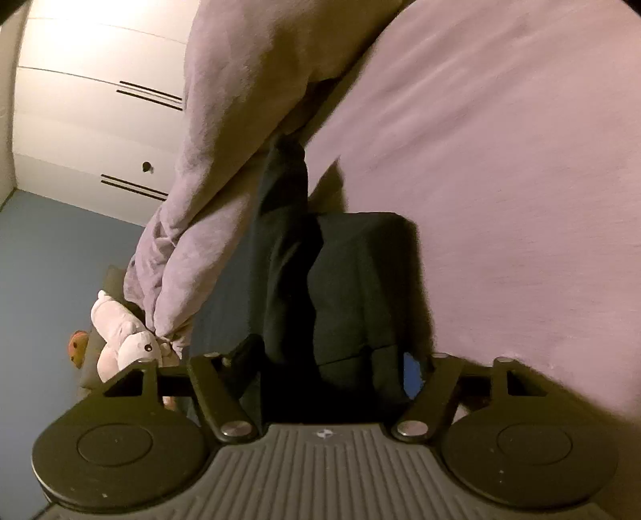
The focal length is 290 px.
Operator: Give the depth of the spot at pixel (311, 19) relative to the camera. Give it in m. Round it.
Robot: Roughly 0.20 metres.
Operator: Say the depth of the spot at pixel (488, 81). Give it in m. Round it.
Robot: The depth is 0.11 metres.
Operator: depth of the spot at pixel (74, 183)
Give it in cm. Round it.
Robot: I'd estimate 175 centimetres.
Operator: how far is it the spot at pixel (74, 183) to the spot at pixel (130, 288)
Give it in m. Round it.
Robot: Estimated: 1.60 metres.
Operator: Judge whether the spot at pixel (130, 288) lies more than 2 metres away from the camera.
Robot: no
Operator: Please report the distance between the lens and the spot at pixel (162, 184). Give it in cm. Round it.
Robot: Roughly 200 centimetres from the viewpoint.
